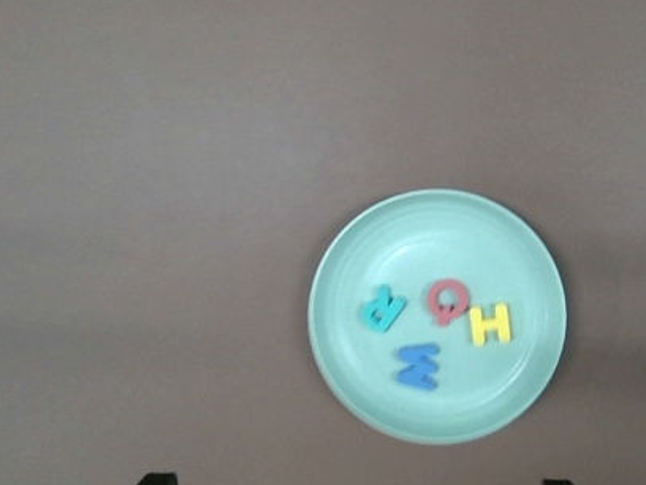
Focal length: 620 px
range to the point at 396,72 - 48.6cm
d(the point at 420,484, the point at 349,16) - 38.7cm
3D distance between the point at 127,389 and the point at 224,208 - 18.2cm
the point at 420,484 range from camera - 50.5cm
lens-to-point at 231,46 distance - 51.3cm
